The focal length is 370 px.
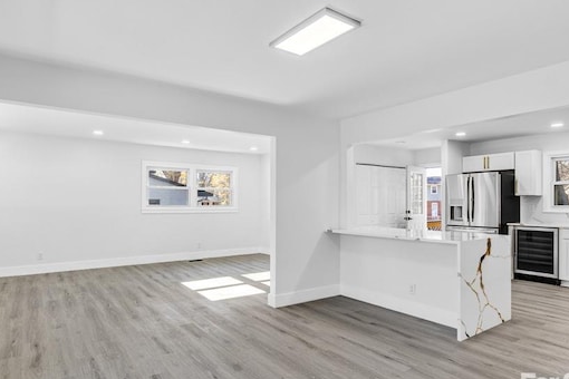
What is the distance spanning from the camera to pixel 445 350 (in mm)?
3217

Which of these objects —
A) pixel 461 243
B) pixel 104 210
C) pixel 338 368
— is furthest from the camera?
pixel 104 210

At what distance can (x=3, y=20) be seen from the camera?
2.42 m

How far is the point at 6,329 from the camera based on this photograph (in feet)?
12.3

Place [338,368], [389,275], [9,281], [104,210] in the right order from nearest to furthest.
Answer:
[338,368], [389,275], [9,281], [104,210]

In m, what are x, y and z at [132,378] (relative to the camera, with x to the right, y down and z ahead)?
(-1.13, 1.40, 2.72)

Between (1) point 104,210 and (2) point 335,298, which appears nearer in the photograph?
(2) point 335,298

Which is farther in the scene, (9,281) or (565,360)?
(9,281)

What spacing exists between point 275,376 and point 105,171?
595 centimetres

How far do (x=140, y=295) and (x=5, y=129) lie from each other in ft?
12.8

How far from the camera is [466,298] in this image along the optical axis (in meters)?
3.55

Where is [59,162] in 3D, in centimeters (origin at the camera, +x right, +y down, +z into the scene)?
(-412, -50, 682)

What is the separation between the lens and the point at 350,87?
12.4ft

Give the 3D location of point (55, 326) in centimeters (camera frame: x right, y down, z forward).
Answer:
(-241, 144, 386)

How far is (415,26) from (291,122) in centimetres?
245

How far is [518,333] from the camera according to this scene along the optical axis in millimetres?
3625

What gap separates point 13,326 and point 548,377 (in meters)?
4.90

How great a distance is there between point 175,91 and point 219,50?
1109 mm

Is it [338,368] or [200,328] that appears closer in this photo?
[338,368]

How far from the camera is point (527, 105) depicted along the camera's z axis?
3.29 meters

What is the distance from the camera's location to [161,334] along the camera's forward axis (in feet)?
11.9

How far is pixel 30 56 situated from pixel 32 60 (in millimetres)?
99

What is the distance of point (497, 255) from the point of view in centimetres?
394
